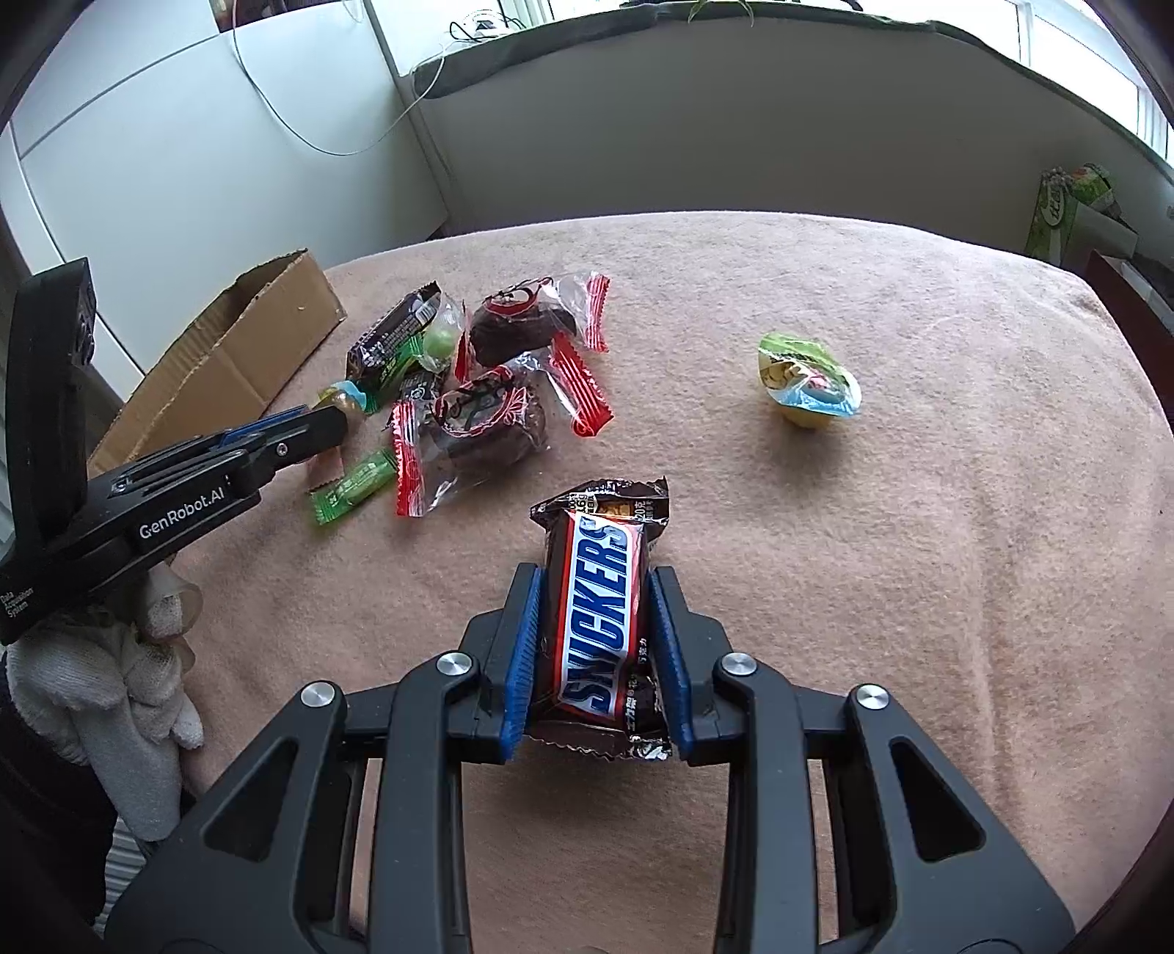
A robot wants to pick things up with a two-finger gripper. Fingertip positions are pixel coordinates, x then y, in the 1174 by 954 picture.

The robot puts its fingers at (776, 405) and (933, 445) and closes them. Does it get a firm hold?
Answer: No

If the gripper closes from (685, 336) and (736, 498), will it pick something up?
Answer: No

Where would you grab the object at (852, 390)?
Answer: [[729, 373], [883, 409]]

